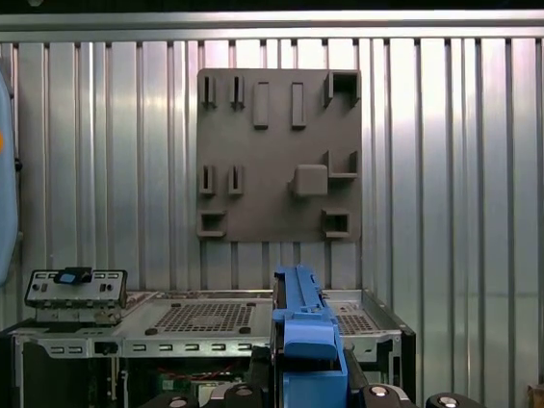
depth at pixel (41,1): 1299 millimeters.
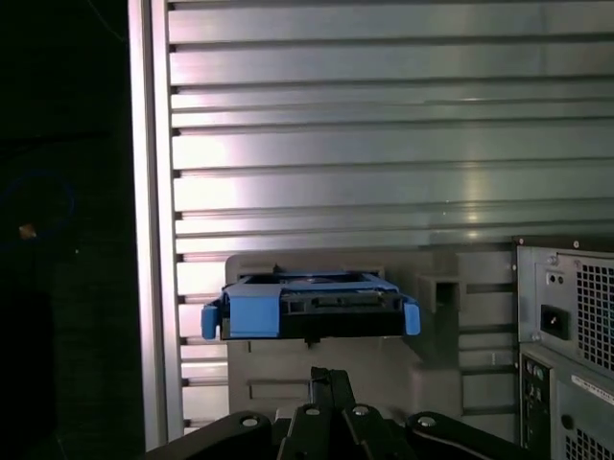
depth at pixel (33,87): 1156 millimeters.
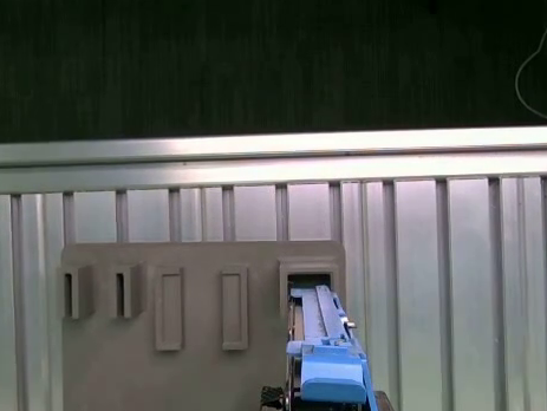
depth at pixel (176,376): 340 millimeters.
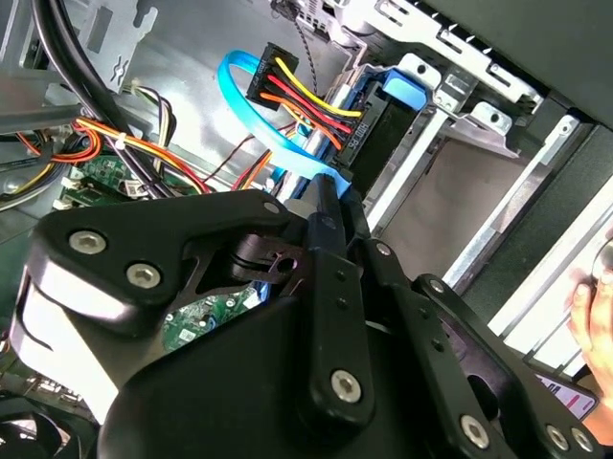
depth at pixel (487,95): 146 millimeters.
